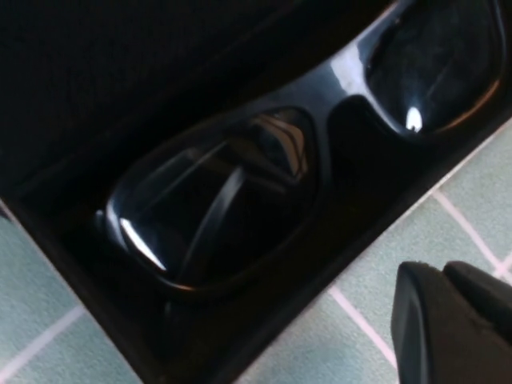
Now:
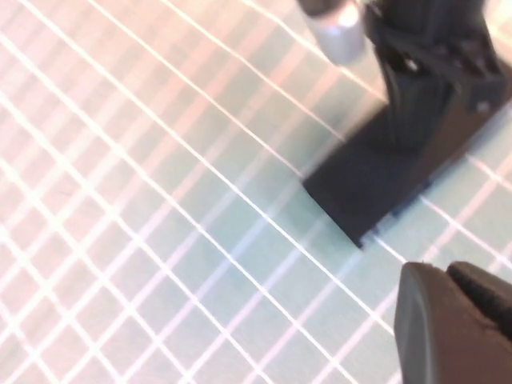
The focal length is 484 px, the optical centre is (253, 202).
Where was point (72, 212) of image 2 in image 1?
out of view
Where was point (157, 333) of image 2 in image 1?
out of view
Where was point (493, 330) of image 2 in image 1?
on the gripper
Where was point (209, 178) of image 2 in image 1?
out of view
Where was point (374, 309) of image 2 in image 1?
out of view
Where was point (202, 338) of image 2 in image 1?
out of view
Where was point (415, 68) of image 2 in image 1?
out of view
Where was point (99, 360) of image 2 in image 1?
out of view
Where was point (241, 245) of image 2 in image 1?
out of view
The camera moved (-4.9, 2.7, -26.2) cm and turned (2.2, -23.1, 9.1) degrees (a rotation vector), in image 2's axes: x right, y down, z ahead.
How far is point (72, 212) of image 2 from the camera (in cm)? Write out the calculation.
Same point in image 1: out of view, so can't triangulate
Estimated depth ≈ 47.1 cm
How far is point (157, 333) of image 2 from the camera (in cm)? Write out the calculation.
Same point in image 1: out of view, so can't triangulate
Estimated depth ≈ 42.1 cm
